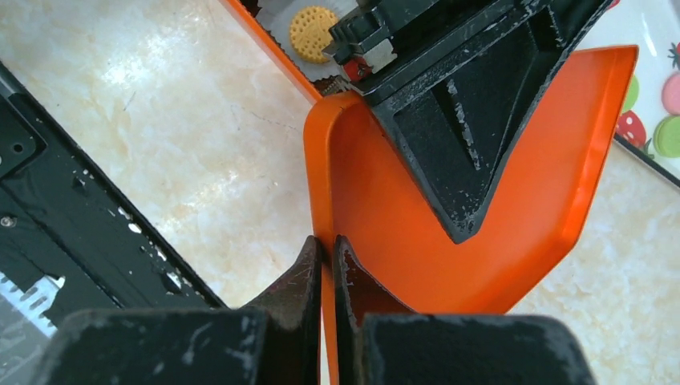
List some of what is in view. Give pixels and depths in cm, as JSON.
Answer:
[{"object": "cookies", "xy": [313, 30], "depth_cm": 30.3}, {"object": "flat orange plastic lid", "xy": [385, 233], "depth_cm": 17.3}]

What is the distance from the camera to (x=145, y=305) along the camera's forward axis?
1.066 ft

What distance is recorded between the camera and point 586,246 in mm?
384

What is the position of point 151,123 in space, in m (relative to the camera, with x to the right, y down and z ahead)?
(-0.169, -0.063, 0.308)

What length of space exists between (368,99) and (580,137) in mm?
248

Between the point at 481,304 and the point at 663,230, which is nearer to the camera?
the point at 481,304

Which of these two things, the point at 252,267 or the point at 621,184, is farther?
the point at 621,184

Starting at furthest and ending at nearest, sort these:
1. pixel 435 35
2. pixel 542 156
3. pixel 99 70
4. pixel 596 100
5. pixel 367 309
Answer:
1. pixel 99 70
2. pixel 596 100
3. pixel 542 156
4. pixel 435 35
5. pixel 367 309

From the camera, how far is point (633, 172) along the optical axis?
0.378m

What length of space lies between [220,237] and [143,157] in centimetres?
9.9

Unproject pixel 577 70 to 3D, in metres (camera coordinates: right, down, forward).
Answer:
(0.166, -0.087, 0.239)

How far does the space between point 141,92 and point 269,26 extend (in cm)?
12.8

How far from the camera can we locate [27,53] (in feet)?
0.945

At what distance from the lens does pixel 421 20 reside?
11.3 cm

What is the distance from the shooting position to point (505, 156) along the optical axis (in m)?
0.135

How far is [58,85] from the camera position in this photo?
29.4 cm

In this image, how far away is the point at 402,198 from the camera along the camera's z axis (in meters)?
0.173

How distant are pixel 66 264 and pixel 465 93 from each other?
358 millimetres
